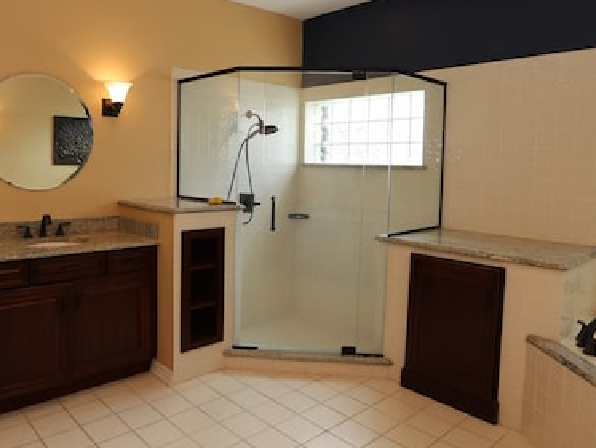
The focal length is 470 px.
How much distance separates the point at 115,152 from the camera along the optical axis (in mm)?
3318

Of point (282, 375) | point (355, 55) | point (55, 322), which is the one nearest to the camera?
point (55, 322)

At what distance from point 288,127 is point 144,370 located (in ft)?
6.91

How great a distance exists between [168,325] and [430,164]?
7.61ft

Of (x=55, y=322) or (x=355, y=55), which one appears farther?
(x=355, y=55)

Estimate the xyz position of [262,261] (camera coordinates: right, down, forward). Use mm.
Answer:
(-295, 289, 3734)

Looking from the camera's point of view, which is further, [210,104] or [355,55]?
[355,55]

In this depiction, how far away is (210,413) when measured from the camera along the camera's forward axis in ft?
9.11

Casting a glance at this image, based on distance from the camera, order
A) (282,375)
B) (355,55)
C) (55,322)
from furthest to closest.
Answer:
(355,55) → (282,375) → (55,322)

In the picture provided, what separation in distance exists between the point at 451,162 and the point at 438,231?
54 centimetres

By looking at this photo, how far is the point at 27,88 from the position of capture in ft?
9.21

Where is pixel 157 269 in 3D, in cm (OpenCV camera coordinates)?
(-97, 31, 313)

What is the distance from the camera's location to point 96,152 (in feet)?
10.5

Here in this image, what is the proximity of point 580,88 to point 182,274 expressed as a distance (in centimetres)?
280

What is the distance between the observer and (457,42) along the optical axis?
12.2ft

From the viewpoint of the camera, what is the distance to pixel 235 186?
3537 millimetres

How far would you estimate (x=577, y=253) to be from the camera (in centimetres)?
306

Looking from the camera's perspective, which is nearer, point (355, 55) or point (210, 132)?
point (210, 132)

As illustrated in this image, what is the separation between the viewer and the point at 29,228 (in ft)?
9.47

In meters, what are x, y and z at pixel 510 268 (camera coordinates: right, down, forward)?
(1.16, 0.23, 2.90)

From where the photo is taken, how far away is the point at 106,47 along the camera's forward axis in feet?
10.4

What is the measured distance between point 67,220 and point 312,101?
2.05 m

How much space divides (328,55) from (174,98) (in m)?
1.63
